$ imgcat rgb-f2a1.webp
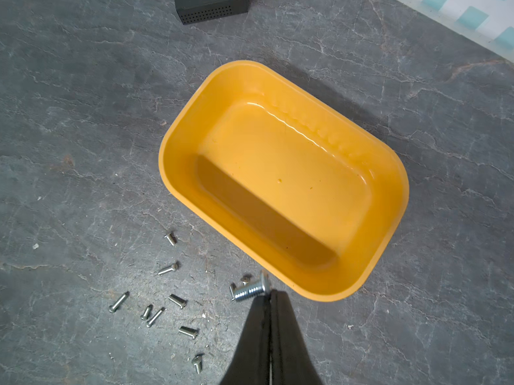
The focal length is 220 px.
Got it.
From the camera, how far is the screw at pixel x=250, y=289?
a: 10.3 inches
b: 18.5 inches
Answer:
a
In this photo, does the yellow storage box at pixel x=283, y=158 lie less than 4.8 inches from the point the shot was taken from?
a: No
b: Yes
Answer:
a
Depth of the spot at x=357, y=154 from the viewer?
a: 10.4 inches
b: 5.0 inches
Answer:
a
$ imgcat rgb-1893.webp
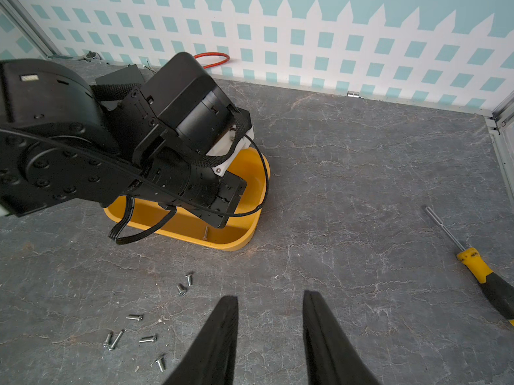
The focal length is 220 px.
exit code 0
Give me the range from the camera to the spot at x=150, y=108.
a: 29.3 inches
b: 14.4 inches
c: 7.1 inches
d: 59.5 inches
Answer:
c
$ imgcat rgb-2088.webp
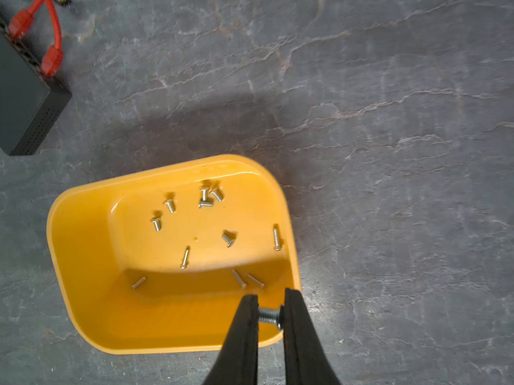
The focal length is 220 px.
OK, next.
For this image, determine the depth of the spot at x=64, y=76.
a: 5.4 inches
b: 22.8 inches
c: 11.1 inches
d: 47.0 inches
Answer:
c
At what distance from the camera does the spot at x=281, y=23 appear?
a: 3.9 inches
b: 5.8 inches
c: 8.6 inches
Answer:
c
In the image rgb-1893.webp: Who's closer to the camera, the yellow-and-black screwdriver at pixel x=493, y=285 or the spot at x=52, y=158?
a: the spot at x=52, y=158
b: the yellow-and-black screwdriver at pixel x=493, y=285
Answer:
a
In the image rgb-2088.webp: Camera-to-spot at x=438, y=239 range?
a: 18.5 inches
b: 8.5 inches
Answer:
b
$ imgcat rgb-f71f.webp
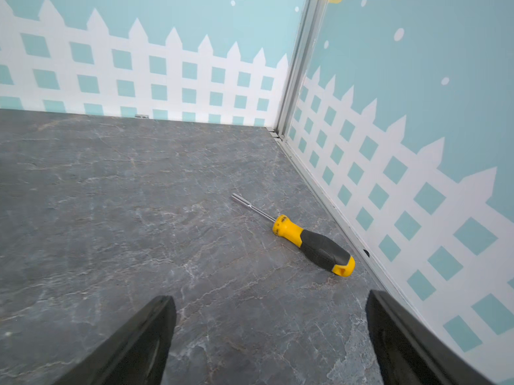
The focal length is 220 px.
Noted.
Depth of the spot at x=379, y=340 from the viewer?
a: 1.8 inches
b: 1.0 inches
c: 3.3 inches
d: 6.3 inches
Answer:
c
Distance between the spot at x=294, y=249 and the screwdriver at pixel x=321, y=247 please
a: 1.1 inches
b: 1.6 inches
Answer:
b
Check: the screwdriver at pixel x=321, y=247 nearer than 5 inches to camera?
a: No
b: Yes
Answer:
a
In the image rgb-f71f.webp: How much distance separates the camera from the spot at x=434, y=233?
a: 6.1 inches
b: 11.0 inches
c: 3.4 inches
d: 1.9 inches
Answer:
b
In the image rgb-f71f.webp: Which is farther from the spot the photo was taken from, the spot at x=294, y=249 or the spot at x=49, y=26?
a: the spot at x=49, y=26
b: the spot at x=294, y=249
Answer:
a
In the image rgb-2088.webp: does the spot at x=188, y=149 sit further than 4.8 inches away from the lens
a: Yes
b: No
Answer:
a
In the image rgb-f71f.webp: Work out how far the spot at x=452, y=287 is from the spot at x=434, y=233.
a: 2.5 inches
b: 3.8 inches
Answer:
a
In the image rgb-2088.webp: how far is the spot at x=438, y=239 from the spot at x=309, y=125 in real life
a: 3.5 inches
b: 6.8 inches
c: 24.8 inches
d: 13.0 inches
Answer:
b
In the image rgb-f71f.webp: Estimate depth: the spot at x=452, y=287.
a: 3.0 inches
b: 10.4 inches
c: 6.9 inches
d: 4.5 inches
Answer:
b
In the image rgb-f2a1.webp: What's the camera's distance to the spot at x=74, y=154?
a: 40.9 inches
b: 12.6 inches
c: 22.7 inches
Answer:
b
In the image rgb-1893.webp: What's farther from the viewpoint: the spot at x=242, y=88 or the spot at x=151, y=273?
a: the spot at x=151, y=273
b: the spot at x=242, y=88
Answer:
b
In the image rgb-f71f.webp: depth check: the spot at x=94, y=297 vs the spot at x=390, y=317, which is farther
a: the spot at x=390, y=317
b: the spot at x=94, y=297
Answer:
b
